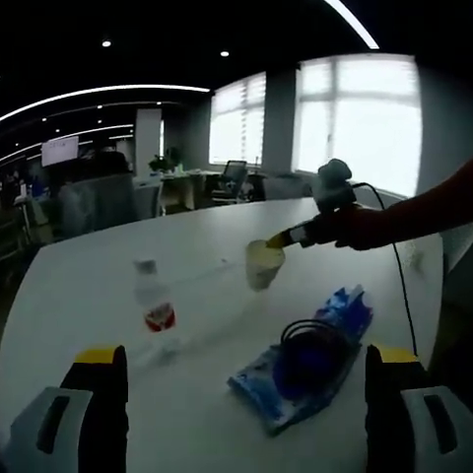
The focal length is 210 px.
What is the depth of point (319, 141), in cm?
246.9
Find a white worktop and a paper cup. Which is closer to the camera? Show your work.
White worktop: pixel (89, 286), depth ≈ 45.1 cm
Paper cup: pixel (264, 262), depth ≈ 36.0 cm
Compare the depths: 36.0 < 45.1
Closer to the camera: paper cup
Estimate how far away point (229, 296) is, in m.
0.47
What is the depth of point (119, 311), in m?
0.39
